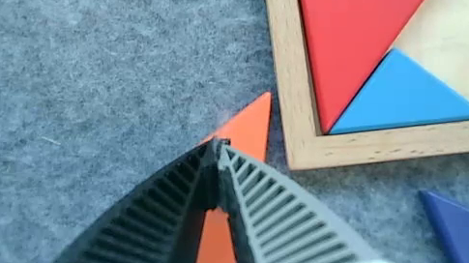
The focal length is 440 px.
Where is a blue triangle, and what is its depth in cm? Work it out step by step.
Pixel: (403, 95)
Opposite edges: (399, 52), (407, 126)
Span in the image = sqrt((407 - 399)^2 + (126 - 52)^2) = 74 px
Physical span ≈ 2.3 cm
Distance = focal length * physical span / span in the image = 440 * 2.3 / 74 = 13.7 cm
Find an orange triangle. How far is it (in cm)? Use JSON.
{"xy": [246, 131], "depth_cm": 13.4}
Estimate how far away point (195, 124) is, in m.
0.144
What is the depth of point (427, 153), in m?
0.131
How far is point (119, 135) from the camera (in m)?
0.145
